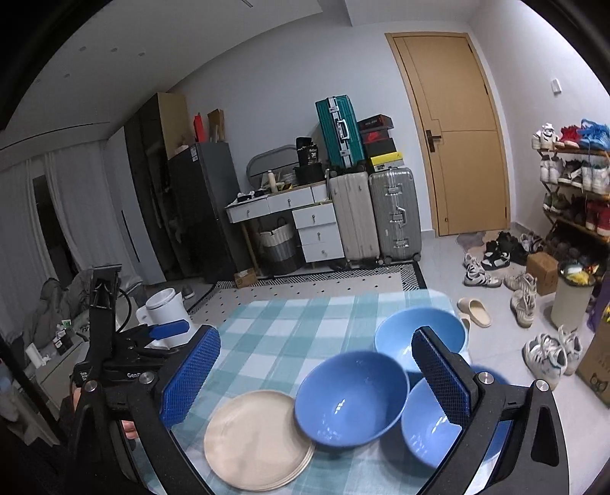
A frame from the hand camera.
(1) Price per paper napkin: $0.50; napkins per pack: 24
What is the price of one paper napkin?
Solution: One paper napkin costs $0.50.
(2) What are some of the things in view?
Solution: Bowls, plates, suitcases, shoes, a door, drawers and curtains
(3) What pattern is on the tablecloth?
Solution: The tablecloth has a checked pattern.
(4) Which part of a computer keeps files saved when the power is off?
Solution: The storage drive
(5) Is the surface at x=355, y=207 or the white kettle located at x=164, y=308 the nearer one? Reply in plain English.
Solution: In the comparison between the surface at x=355, y=207 and the white kettle located at x=164, y=308, the closer to the camera is the white kettle located at x=164, y=308.
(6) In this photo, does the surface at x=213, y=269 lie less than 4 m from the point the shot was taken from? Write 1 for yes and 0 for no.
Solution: 1
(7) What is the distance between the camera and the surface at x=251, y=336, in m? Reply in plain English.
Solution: From where the picture was taken, the surface at x=251, y=336 is about 0.70 m away.
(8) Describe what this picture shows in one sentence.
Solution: A robot gripper reaches over a table with bowls and plates in a room with suitcases, a shoe rack, a fridge and a closed door.
